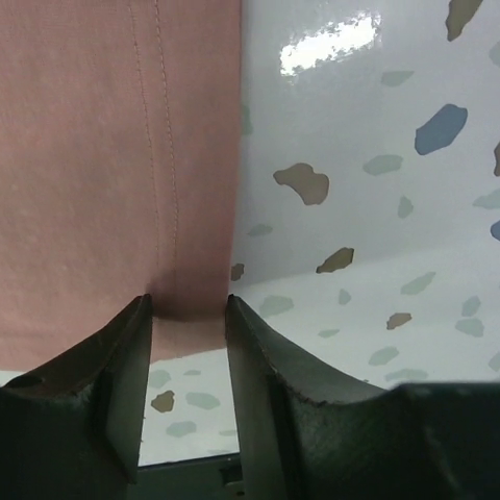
[request] Is the pointing axis of your fingers within 1.2 inches of the pink cloth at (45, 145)?
[reply] No.
[request] How far in front of the end effector tip, along its axis, is the pink cloth? Give it in inches. Tell me briefly.
[reply] Still 0.9 inches.
